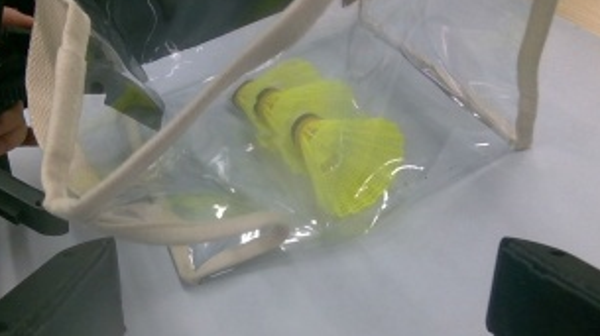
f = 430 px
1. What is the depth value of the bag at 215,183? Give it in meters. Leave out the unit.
0.307
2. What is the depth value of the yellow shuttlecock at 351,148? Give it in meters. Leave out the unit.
0.245
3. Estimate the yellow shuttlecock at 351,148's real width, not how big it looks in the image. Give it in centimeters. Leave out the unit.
5.9
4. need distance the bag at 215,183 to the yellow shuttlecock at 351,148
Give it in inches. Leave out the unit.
4.2
